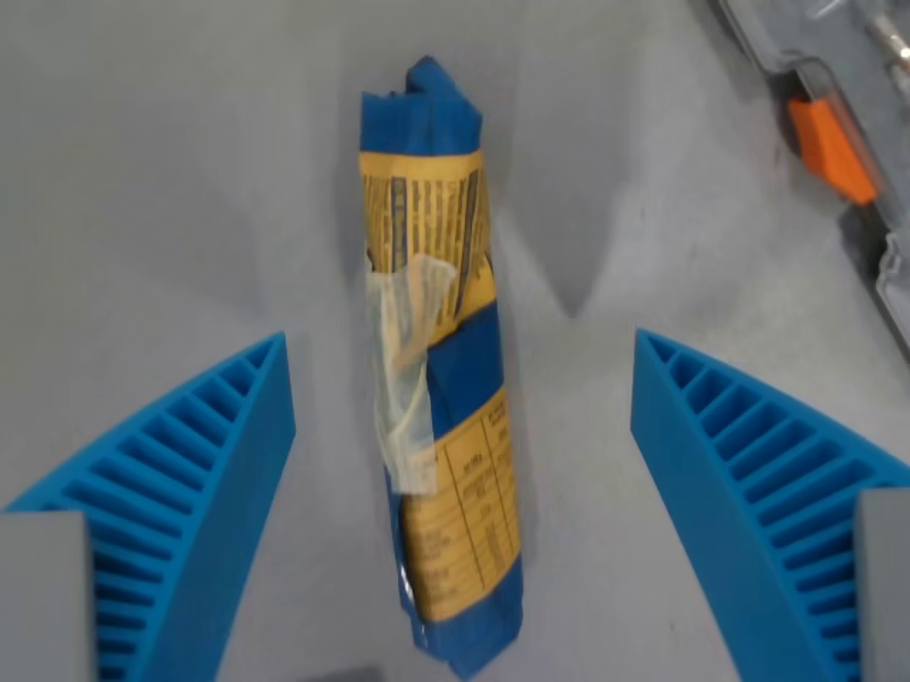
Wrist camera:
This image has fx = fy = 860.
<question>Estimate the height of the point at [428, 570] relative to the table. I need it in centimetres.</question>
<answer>It's 3.6 cm up.</answer>
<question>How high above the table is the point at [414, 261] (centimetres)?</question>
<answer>It's 3.6 cm up.</answer>
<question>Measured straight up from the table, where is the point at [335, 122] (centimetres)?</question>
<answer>It's 0.0 cm up.</answer>
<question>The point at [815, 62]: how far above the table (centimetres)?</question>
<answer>Its height is 1.9 cm.</answer>
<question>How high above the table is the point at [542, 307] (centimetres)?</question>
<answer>Its height is 0.0 cm.</answer>
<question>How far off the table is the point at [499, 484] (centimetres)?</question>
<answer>Its height is 2.0 cm.</answer>
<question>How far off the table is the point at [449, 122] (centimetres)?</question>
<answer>Its height is 3.4 cm.</answer>
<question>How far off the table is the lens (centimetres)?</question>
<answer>It's 21.2 cm up.</answer>
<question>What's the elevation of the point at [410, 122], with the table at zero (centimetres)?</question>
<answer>It's 3.3 cm up.</answer>
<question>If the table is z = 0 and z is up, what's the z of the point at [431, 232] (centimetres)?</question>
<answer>Its height is 3.6 cm.</answer>
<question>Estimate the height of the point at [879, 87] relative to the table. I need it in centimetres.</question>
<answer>Its height is 2.1 cm.</answer>
